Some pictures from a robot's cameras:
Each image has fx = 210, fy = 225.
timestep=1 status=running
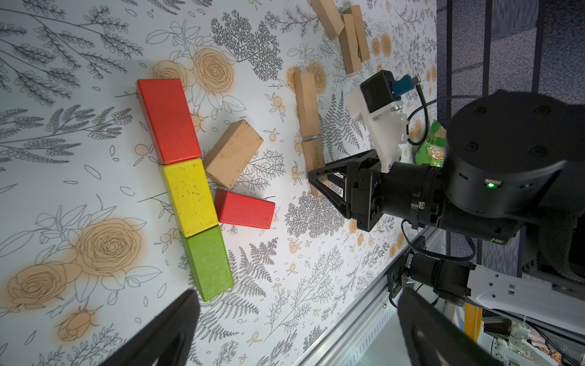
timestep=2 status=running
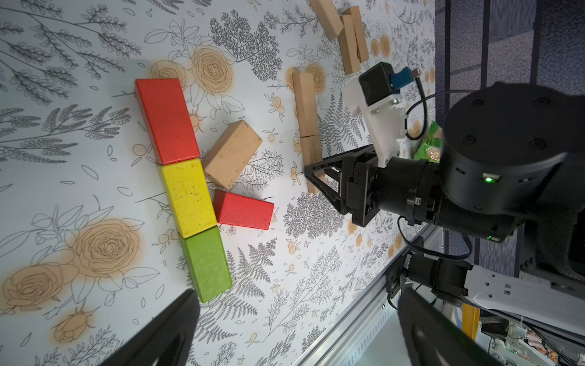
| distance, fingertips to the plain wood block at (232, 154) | 137 mm. |
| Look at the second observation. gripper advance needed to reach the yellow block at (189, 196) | 86 mm. |
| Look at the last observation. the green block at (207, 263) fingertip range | 122 mm. |
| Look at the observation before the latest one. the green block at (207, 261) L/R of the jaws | Left. |
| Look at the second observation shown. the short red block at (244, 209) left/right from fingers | Left 51 mm. |
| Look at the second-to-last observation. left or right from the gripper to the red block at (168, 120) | Left. |
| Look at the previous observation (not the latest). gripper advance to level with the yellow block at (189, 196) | 87 mm. |
